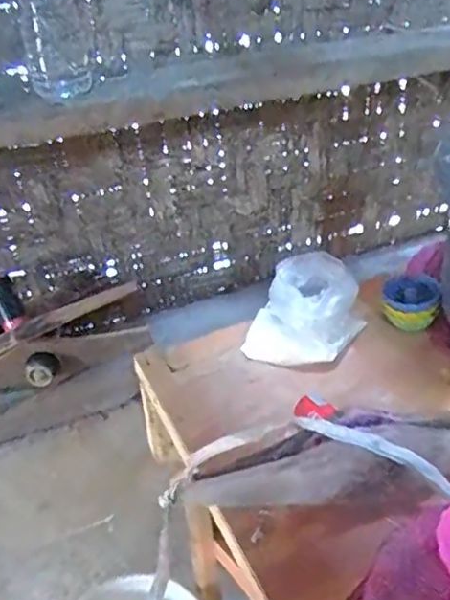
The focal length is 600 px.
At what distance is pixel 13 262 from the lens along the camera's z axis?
0.79 m

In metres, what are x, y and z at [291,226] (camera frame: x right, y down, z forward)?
(0.105, -0.116, 0.941)

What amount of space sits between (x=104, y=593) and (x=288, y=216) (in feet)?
2.07

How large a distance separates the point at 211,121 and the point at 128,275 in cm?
24.9

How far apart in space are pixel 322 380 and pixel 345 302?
85 mm

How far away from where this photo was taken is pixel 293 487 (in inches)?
17.77

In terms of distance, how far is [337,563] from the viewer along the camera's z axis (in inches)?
19.26

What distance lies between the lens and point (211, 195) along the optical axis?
0.87m

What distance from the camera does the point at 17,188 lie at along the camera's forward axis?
0.76 m

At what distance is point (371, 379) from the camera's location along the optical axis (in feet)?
2.07

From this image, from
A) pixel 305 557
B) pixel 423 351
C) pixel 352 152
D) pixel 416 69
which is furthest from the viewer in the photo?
pixel 352 152

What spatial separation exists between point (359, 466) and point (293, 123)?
0.55m

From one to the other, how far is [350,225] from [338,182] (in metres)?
0.09

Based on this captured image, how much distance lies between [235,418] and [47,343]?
308mm

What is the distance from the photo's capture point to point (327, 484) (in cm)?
46.1

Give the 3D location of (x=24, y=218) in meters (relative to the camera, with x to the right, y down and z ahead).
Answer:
(-0.264, -0.107, 0.782)

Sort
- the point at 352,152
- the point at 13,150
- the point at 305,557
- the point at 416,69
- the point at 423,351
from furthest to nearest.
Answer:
the point at 352,152
the point at 416,69
the point at 13,150
the point at 423,351
the point at 305,557

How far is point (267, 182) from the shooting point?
35.15 inches

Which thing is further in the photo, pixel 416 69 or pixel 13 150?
pixel 416 69

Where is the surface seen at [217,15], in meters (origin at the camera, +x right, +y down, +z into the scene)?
(-0.009, -0.355, 0.740)

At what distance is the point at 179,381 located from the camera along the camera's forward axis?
0.64 m

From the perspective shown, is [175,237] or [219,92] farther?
[175,237]

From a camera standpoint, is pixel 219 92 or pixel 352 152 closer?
pixel 219 92
